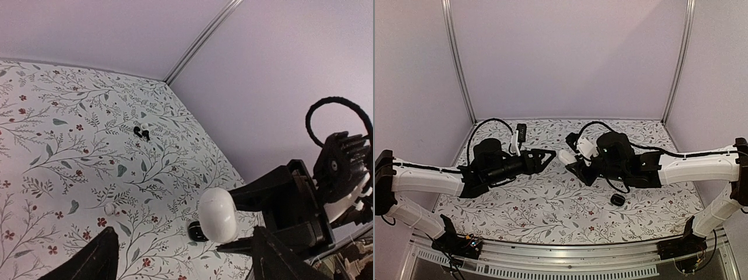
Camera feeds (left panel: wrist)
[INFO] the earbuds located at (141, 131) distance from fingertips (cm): 42.6
